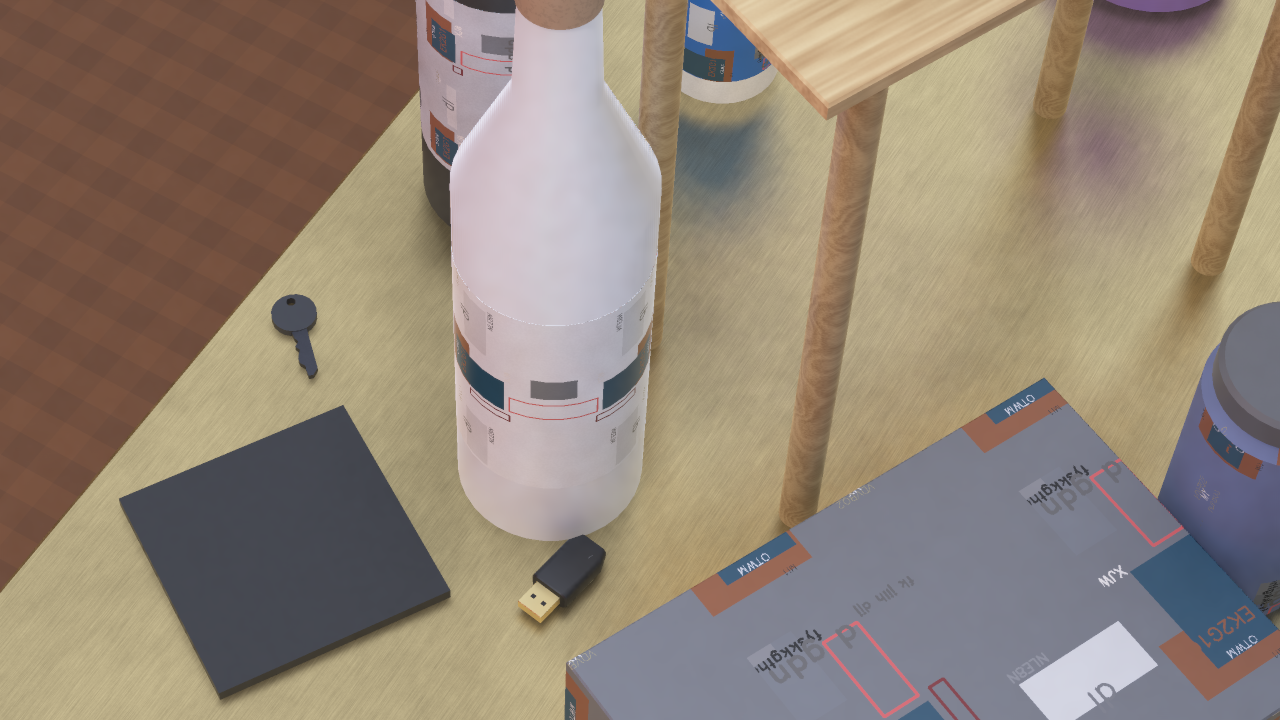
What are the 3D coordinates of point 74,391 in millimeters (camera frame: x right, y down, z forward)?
(-432, 24, 2142)

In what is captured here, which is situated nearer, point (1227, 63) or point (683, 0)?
point (683, 0)

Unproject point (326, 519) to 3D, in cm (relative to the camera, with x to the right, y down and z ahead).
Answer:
(-12.6, 6.4, 113.0)

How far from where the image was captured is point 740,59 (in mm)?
1245

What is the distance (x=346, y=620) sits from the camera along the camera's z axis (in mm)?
1104

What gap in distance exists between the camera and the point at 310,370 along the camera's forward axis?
1.17 meters

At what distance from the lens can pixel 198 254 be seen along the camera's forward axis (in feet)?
7.28

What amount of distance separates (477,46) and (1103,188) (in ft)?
1.01

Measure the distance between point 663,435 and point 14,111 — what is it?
1267 mm

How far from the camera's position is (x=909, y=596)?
3.446ft

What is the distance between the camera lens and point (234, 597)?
1.11m

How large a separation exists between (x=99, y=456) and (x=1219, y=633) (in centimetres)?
123.2

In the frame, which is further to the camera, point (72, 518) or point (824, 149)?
point (824, 149)

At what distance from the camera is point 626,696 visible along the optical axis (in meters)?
1.02

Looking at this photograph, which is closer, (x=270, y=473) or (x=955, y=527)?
(x=955, y=527)

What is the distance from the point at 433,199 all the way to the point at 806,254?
0.16 m

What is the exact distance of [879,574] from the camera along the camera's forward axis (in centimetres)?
105.5
